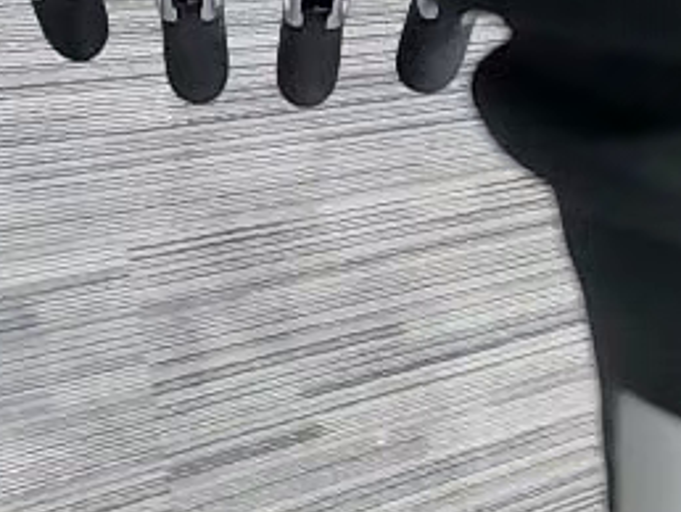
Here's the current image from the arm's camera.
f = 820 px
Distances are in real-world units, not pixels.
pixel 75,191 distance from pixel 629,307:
0.564 m
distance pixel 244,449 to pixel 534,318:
0.304 m
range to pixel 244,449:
0.654 m
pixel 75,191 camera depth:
0.591 m
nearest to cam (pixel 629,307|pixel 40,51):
pixel 629,307
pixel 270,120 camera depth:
0.659 m
